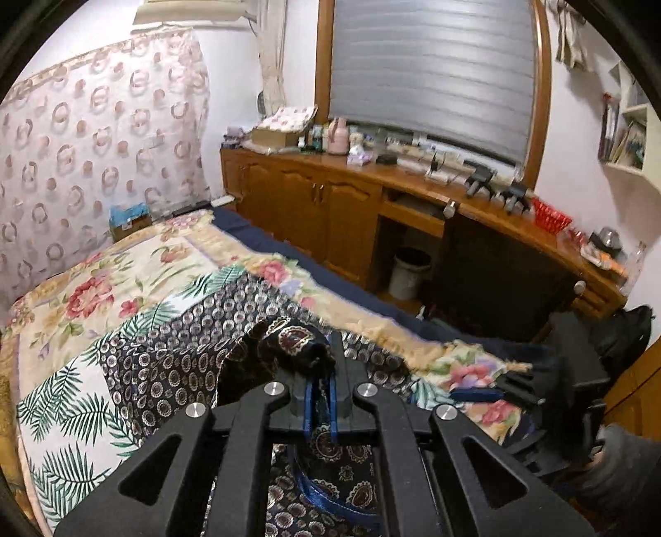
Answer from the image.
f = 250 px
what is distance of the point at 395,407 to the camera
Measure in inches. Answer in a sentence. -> Seen from the camera, the point at 395,407 lies at a depth of 2.7 in.
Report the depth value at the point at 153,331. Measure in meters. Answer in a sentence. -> The estimated depth of the point at 153,331 from the camera is 0.313 m.
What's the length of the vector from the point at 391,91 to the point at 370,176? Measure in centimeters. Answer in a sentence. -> Taking depth into account, the point at 391,91 and the point at 370,176 are 68.4 cm apart.
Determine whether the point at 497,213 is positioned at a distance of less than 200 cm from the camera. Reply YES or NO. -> YES
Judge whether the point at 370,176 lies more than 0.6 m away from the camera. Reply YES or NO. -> YES
